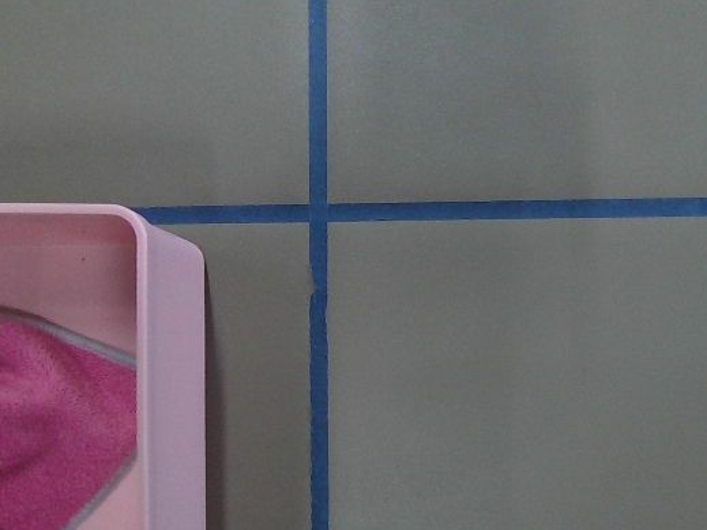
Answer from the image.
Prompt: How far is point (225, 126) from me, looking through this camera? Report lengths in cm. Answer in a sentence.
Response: From the lens, point (225, 126) is about 35.8 centimetres away.

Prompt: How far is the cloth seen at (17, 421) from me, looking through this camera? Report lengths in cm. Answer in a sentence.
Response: From the lens, the cloth seen at (17, 421) is about 33.7 centimetres away.

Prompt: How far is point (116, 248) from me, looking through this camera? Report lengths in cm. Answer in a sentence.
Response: From the lens, point (116, 248) is about 36.0 centimetres away.

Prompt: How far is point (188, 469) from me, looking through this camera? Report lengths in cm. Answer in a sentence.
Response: From the lens, point (188, 469) is about 31.5 centimetres away.

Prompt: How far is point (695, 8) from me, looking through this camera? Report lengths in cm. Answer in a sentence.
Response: From the lens, point (695, 8) is about 34.1 centimetres away.

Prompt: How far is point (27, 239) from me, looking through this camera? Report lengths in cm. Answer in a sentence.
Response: From the lens, point (27, 239) is about 34.3 centimetres away.

